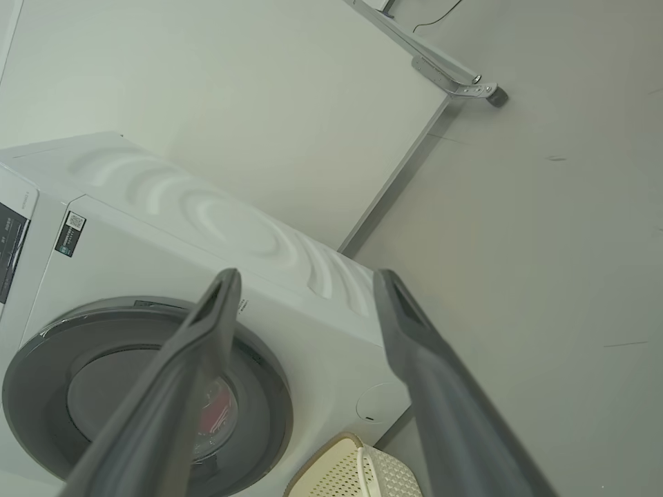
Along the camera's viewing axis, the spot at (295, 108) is 1007 mm out.
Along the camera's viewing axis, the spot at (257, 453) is 613 mm out.
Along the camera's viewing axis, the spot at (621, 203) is 605 mm out.
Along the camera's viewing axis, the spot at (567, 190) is 706 mm out.
